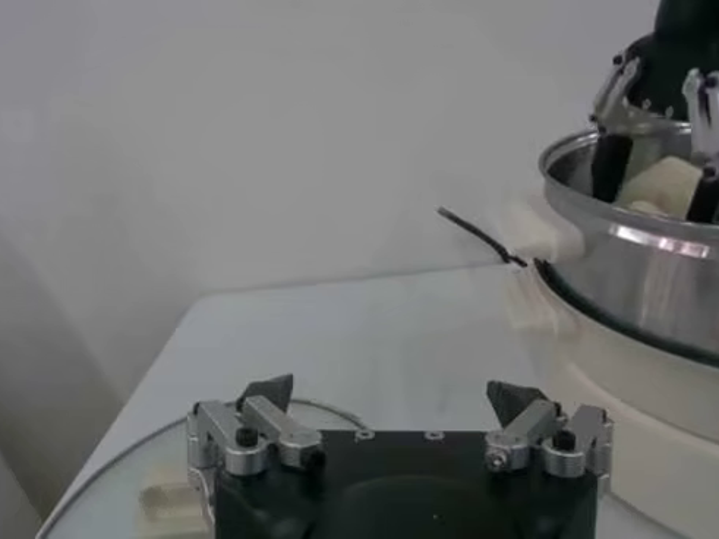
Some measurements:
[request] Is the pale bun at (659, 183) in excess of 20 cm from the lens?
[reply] Yep
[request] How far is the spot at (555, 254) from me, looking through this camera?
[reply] 30.0 cm
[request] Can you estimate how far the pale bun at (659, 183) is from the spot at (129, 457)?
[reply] 51.6 cm
